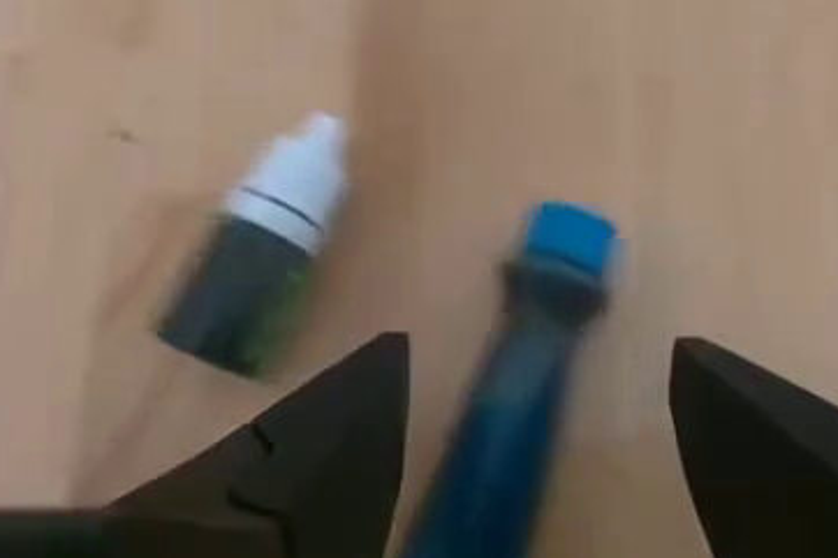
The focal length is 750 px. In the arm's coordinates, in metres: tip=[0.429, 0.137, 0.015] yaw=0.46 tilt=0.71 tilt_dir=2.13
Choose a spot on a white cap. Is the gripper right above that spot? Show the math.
White cap: at (297, 174)
Spot straight below the gripper: (557, 371)
Gap right in the picture ≈ -0.044 m
Gap up in the picture ≈ 0.034 m
Picture right, in the arm's axes = (cos(yaw), sin(yaw)) = (cos(0.46), sin(0.46)) = (0.896, 0.444)
Picture up, in the arm's axes = (-sin(yaw), cos(yaw)) = (-0.444, 0.896)
Move = gap right * picture right + gap up * picture up = -0.044 * (0.896, 0.444) + 0.034 * (-0.444, 0.896) = (-0.055, 0.011) m
New position = tip + move = (0.429, 0.137) + (-0.055, 0.011) = (0.374, 0.148) m
Distance to move = sqrt((-0.055)^2 + 0.011^2) = 0.056 m
Lined up (within 0.02 m)? 0.056 >= 0.02, so no
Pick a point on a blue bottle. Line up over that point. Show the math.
Blue bottle: at (515, 420)
Spot straight below the gripper: (557, 371)
Gap right in the picture ≈ -0.006 m
Gap up in the picture ≈ -0.008 m
Picture right, in the arm's axes = (cos(yaw), sin(yaw)) = (cos(0.46), sin(0.46)) = (0.896, 0.444)
Picture up, in the arm's axes = (-sin(yaw), cos(yaw)) = (-0.444, 0.896)
Move = gap right * picture right + gap up * picture up = -0.006 * (0.896, 0.444) + (-0.008) * (-0.444, 0.896) = (-0.002, -0.010) m
New position = tip + move = (0.429, 0.137) + (-0.002, -0.010) = (0.427, 0.127) m
Distance to move = sqrt((-0.002)^2 + (-0.010)^2) = 0.010 m
Lined up before moving (within 0.02 m)? 0.010 < 0.02, so yes
